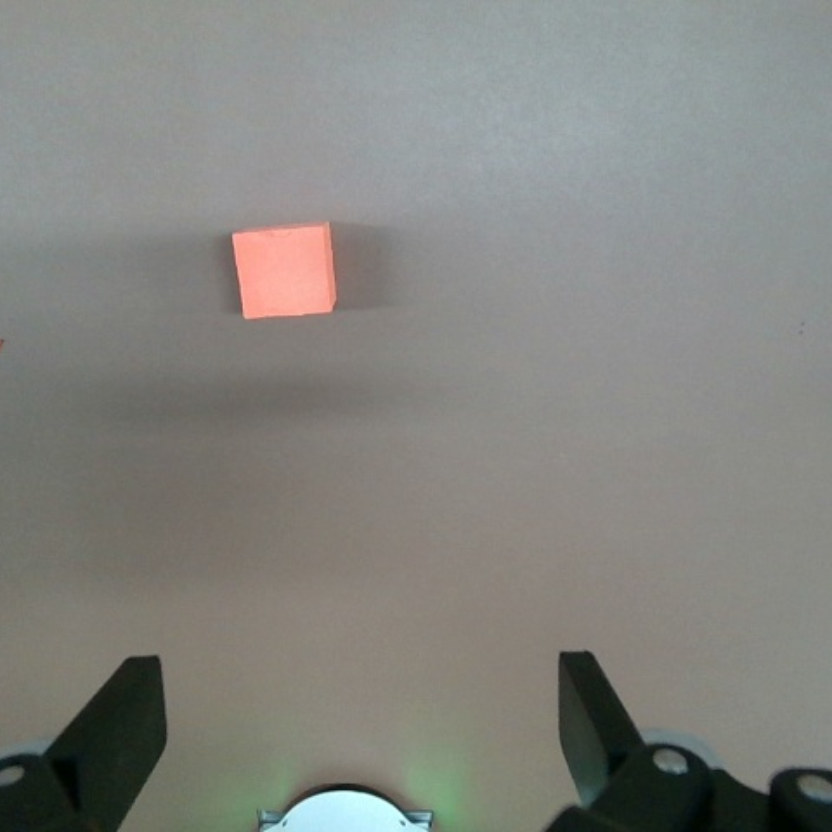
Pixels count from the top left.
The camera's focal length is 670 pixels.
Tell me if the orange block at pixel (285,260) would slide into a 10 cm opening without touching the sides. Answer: Yes
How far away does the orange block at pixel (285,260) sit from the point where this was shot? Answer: 45.9 cm
